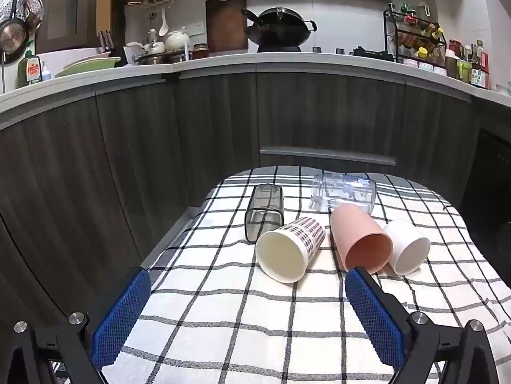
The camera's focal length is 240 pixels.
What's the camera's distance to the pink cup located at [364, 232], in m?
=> 0.265 m.
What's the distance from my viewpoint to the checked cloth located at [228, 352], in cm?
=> 20.7 cm.
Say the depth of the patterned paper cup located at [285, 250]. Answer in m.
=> 0.276 m.
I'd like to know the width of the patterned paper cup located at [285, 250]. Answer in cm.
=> 6.6 cm.
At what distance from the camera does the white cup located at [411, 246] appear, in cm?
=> 25.4 cm.
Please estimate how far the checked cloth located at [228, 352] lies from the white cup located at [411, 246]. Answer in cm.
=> 26.1 cm.
